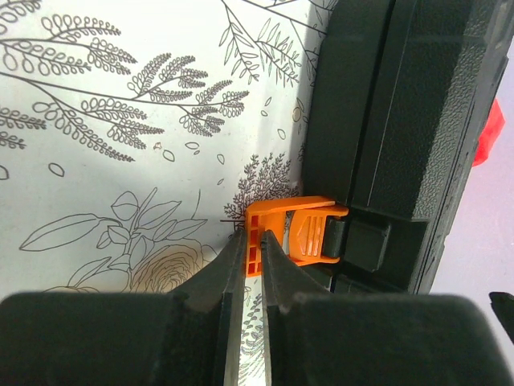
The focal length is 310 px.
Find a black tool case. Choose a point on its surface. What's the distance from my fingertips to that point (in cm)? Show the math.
Where the fingertips would meet: at (251, 236), depth ≈ 14.9 cm
Black tool case: at (411, 70), depth ≈ 12.4 cm
Forward = object depth - fingertip depth = 12.4 - 14.9 = -2.5 cm
Right of the fingertips ≈ 6.4 cm
Down from the fingertips ≈ -6.9 cm
Straight-line distance = sqrt(forward^2 + right^2 + down^2) = sqrt((-2.5)^2 + 6.4^2 + (-6.9)^2) = 9.7 cm
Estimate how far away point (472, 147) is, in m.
0.151
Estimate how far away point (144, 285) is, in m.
0.115
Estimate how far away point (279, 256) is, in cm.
10.8
